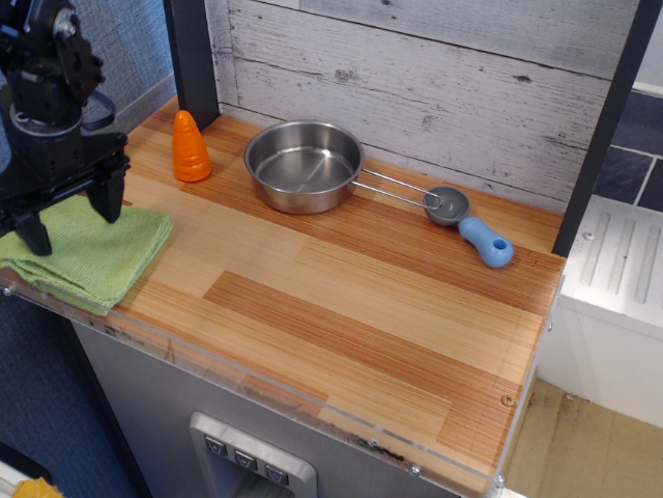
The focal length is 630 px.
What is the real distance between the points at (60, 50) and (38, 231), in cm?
13.9
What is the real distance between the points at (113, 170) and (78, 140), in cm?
4.4
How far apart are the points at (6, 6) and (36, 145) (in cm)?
11.0
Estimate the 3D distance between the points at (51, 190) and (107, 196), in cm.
4.1
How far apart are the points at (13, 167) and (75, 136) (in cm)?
4.9
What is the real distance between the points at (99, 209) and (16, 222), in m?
0.079
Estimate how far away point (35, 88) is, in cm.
35.6
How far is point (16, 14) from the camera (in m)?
0.299
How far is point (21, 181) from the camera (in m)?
0.402
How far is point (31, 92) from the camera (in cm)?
35.9
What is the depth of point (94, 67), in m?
0.380
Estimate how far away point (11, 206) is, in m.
0.402
